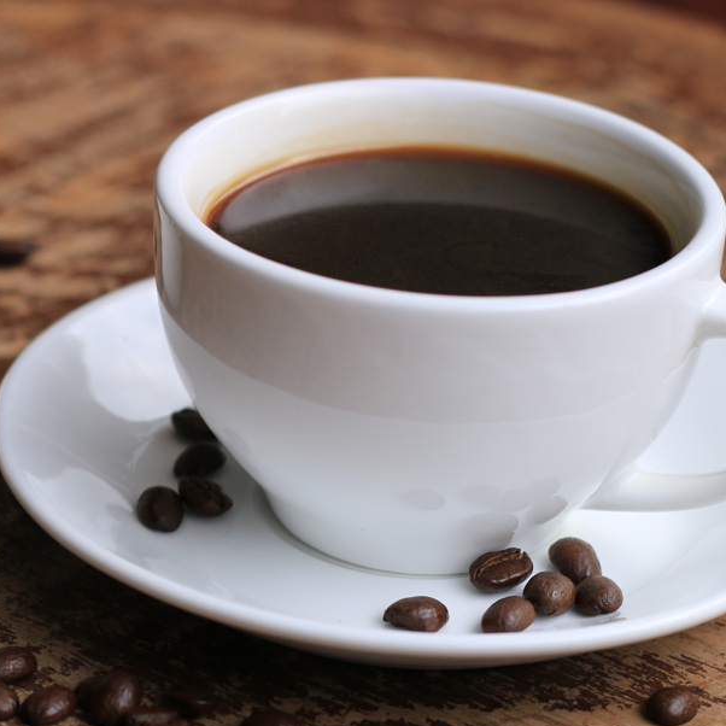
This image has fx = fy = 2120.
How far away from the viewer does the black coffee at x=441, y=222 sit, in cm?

35.4 cm.

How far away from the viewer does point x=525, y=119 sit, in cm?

36.8 cm.

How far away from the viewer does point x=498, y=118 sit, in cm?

37.1 cm.

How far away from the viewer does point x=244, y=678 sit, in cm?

34.0 cm.

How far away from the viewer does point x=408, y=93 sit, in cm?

37.3 cm.

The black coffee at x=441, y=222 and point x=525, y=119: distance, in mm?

29 mm.

